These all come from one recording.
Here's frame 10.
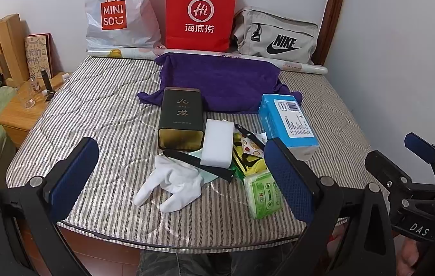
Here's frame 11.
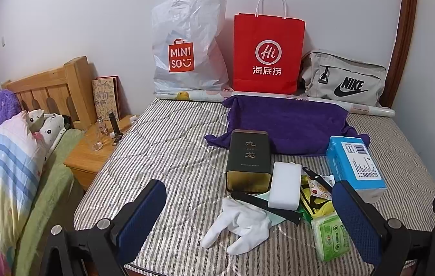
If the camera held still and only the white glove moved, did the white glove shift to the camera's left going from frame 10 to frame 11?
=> No
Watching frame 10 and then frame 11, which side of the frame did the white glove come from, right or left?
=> Left
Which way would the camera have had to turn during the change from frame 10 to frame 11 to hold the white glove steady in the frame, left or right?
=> Right
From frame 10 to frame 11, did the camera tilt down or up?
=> Up
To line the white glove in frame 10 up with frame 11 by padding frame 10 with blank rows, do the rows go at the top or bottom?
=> Top
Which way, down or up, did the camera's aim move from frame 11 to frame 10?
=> Down
